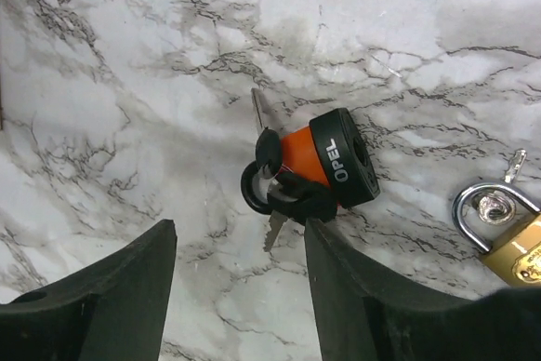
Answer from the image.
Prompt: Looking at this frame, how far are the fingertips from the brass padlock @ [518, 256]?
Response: around 11.8 centimetres

